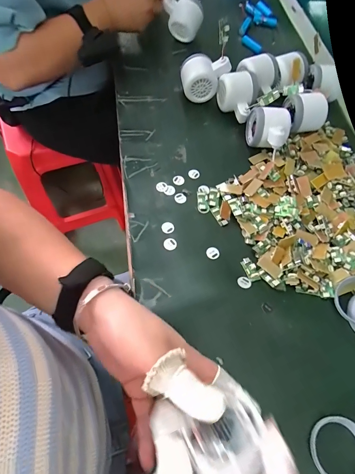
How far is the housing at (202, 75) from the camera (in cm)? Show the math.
Edges: (180, 71), (231, 70)
Actual size ≈ 9.3 cm
Apparent size = sqrt((231 - 180)^2 + (71 - 70)^2) = 51 px
Focal length ≈ 290 px
Distance from the camera = focal length * actual size / apparent size = 290 * 9.3 / 51 = 52.9 cm
